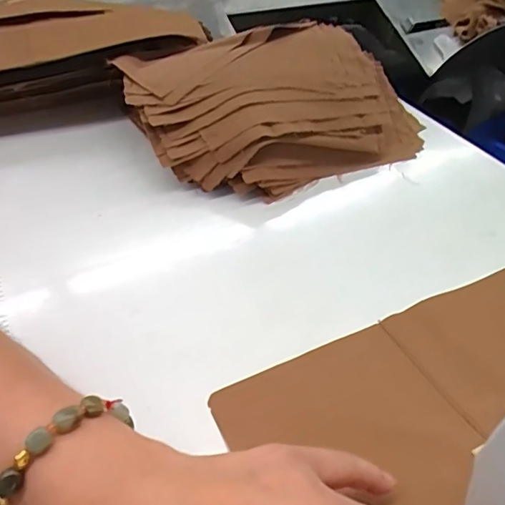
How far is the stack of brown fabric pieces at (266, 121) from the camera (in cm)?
47.7
